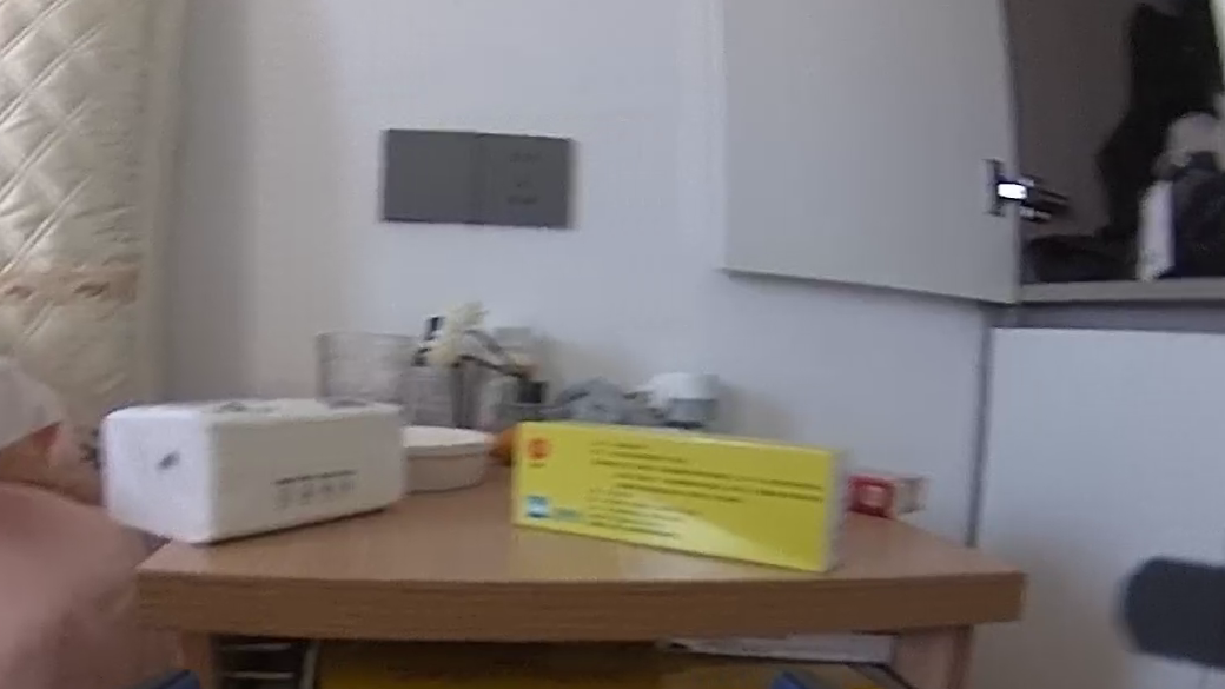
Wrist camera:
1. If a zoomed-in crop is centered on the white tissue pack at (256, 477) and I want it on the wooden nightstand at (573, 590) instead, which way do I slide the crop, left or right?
right
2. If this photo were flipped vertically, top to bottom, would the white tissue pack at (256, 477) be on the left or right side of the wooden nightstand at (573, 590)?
left
